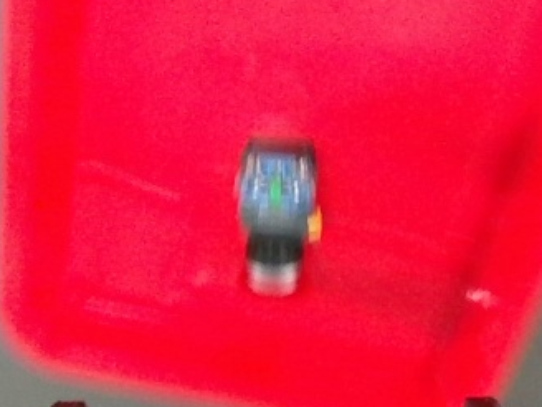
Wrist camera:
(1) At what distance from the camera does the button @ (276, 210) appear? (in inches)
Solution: About 11.2 in
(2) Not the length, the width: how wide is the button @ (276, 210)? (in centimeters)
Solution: About 3.6 cm
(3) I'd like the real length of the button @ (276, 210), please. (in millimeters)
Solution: About 73 mm
